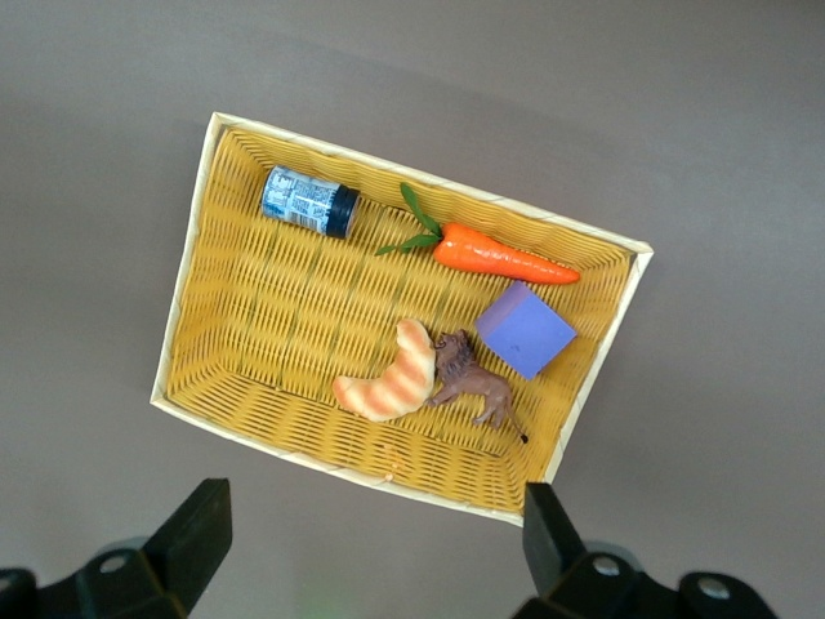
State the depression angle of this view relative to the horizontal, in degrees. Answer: 78 degrees.
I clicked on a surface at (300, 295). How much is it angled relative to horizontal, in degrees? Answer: 2 degrees.
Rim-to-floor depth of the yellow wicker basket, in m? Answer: 0.064 m.
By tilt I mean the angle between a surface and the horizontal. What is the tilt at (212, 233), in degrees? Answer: 71 degrees.
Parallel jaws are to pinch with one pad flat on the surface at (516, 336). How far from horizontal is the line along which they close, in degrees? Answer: 88 degrees.
